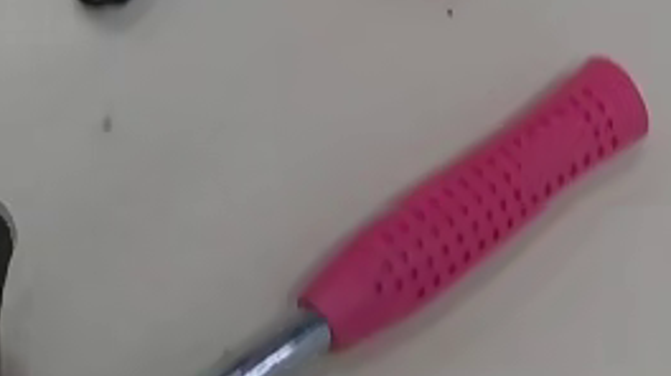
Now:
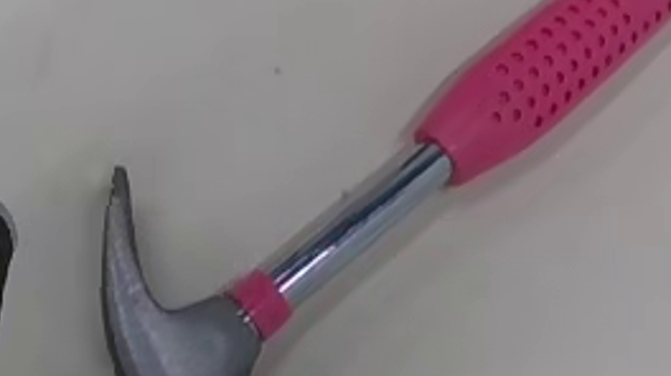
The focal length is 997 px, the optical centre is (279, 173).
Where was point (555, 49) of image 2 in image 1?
[442, 221]
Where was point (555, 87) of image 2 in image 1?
[439, 259]
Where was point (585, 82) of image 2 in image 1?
[471, 255]
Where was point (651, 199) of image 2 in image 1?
[531, 372]
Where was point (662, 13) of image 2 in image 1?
[551, 189]
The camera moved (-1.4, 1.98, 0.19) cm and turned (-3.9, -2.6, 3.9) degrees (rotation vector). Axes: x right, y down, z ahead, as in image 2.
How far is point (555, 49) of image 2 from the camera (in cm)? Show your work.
Same point in image 1: (442, 221)
Lens distortion: small
Corrected for the turn = (442, 221) rotated by (3.9, 2.6, -3.9) degrees = (489, 140)
Disparity in y = 140 - 49 = 91 px
Pixels from centre = 140 - 173 = -33 px
Depth = (focal length * move down - pixels from centre * move ahead) / disparity = (997 * 1.98 - (-33) * 0.19) / 91 = (1974.06 - (-6.27)) / 91 = 1980.33 / 91 = 21.8 cm
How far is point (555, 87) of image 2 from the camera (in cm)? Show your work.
Same point in image 1: (439, 259)
Lens distortion: small
Corrected for the turn = (439, 259) rotated by (3.9, 2.6, -3.9) degrees = (488, 179)
Disparity in y = 179 - 87 = 92 px
Pixels from centre = 179 - 173 = 6 px
Depth = (focal length * move down - pixels from centre * move ahead) / disparity = (997 * 1.98 - 6 * 0.19) / 92 = (1974.06 - 1.14) / 92 = 1972.92 / 92 = 21.4 cm
